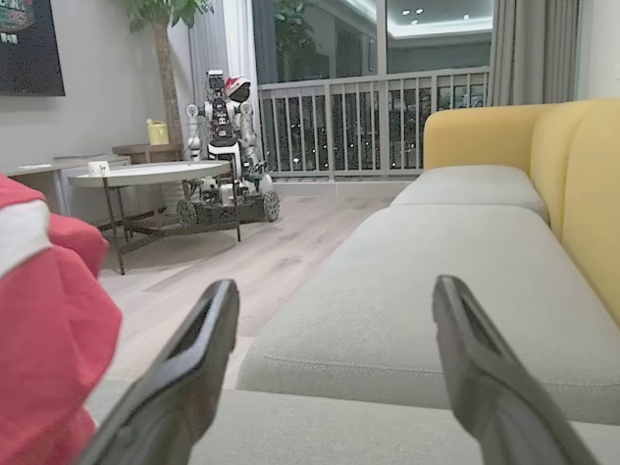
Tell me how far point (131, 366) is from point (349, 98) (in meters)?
3.337

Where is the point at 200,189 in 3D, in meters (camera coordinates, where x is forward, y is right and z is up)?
(3.395, -0.753, 0.292)

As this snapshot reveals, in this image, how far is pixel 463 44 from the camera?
3.821 metres

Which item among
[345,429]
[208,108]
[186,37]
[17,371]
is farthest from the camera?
[186,37]

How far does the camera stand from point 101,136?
10.789ft

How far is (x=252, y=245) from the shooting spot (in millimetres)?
2710

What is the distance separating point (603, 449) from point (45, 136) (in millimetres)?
3152

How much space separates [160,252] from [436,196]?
159.9cm

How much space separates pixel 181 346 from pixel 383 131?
13.861 feet

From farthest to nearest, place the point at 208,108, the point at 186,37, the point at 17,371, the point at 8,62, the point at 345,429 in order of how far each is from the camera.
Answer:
1. the point at 186,37
2. the point at 208,108
3. the point at 8,62
4. the point at 345,429
5. the point at 17,371

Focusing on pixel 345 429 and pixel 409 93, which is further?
pixel 409 93

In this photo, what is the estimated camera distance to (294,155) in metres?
4.536

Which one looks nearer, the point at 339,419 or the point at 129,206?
the point at 339,419

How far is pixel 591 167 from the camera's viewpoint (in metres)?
1.146

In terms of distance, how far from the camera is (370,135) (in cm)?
423.4

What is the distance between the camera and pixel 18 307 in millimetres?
221

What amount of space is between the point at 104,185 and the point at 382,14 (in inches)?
108.47

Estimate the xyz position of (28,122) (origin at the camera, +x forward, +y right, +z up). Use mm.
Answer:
(2782, -1576, 618)

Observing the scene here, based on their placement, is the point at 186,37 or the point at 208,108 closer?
the point at 208,108

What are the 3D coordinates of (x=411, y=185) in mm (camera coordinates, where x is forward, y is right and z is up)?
(2184, 460, 210)

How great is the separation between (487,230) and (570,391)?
68.9 centimetres

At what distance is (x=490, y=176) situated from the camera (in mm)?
2207

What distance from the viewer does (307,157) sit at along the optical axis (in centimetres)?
449.7
